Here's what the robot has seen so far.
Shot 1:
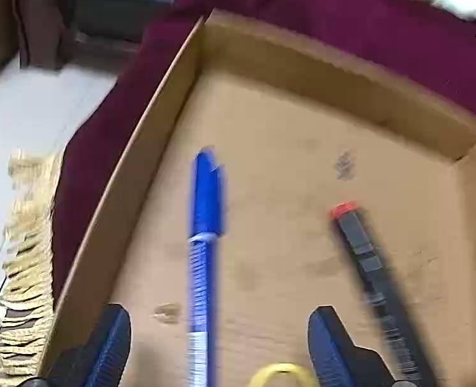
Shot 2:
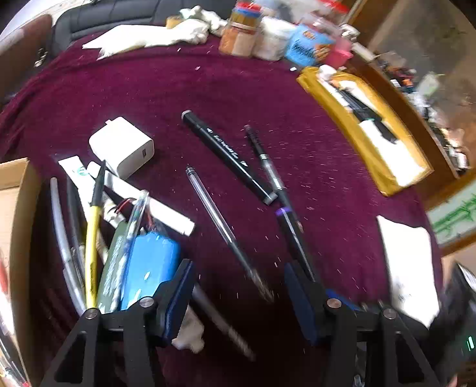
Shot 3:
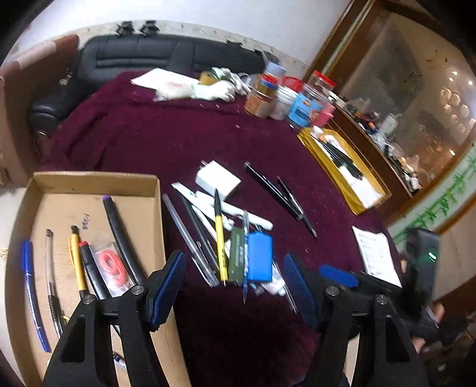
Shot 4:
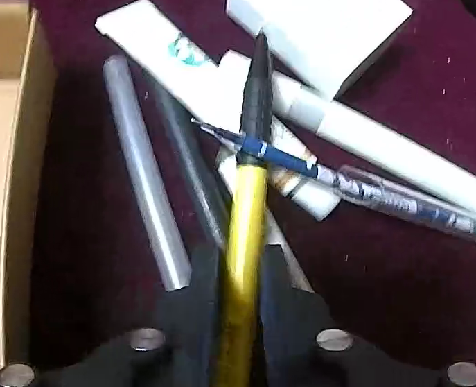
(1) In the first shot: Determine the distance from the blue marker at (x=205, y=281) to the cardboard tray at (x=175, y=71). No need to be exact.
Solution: 0.10 metres
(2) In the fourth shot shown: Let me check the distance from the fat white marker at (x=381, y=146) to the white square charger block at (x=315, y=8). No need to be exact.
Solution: 0.05 metres
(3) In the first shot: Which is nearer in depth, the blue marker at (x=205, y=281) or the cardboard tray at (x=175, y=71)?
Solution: the blue marker
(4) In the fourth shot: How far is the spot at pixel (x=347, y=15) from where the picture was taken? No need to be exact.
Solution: 0.14 metres
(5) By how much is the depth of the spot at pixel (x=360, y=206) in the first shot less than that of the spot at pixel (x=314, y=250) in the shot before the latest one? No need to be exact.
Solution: 0.10 metres
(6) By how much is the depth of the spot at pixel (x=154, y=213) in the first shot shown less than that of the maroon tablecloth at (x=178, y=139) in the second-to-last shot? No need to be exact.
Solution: 0.16 metres
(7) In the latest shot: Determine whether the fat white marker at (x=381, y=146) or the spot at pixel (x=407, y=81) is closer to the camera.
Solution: the fat white marker at (x=381, y=146)
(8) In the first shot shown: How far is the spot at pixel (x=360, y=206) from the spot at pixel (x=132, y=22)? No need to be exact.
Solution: 1.07 metres
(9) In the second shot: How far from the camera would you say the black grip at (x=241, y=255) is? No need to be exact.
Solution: 0.17 metres
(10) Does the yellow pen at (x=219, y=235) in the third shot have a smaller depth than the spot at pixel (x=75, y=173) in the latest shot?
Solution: no
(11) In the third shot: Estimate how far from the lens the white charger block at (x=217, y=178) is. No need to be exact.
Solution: 0.28 metres
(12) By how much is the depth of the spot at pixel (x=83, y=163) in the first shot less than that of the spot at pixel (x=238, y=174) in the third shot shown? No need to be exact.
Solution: 0.16 metres
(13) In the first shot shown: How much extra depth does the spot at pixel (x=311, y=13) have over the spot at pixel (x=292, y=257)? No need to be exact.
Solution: 0.17 metres
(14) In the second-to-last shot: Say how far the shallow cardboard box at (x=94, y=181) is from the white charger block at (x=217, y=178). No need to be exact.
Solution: 0.18 metres
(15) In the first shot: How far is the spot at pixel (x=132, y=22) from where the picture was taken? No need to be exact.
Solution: 1.05 metres
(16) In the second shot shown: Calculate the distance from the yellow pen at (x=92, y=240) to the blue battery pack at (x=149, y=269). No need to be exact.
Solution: 0.05 metres
